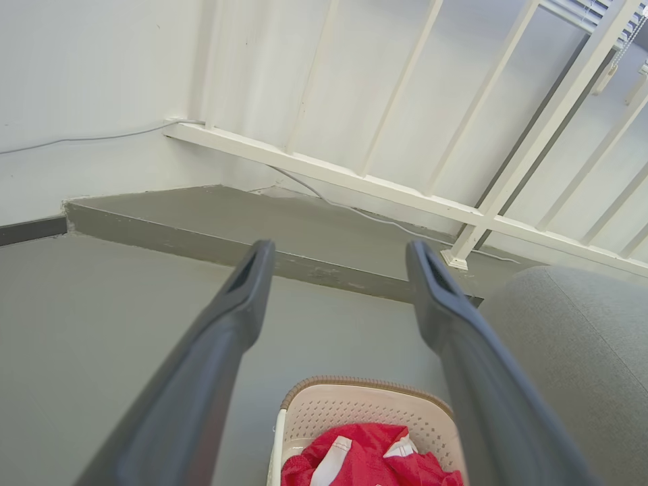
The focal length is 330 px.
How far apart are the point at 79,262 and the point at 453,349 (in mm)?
777

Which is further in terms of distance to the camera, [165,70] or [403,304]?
[403,304]

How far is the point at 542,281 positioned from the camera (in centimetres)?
59.9

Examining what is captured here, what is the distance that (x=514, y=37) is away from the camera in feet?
2.17

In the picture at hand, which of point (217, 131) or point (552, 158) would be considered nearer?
point (217, 131)

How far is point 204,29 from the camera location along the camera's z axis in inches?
24.98

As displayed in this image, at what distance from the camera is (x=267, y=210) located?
35.62 inches

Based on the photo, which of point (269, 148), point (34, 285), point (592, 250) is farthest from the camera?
point (592, 250)

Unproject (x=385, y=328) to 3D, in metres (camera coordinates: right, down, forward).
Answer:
(0.147, 0.204, 0.794)

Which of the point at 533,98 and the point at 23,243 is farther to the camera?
the point at 533,98

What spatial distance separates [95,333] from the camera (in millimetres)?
557

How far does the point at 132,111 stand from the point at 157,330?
43.0 centimetres

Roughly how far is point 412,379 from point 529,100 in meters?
0.88

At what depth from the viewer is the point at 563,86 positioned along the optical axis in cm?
74.9

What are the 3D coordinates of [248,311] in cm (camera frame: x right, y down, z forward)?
(-1.9, 1.7, 8.3)

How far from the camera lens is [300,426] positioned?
20.24 inches

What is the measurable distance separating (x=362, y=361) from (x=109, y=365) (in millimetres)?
458

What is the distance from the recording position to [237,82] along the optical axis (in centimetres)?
77.2

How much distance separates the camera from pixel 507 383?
63 mm

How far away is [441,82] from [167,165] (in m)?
0.76

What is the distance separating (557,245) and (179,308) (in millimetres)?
1054

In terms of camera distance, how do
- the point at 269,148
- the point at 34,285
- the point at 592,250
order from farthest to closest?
the point at 592,250
the point at 269,148
the point at 34,285

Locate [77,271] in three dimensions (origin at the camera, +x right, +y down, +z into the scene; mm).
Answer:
(-481, 55, 641)
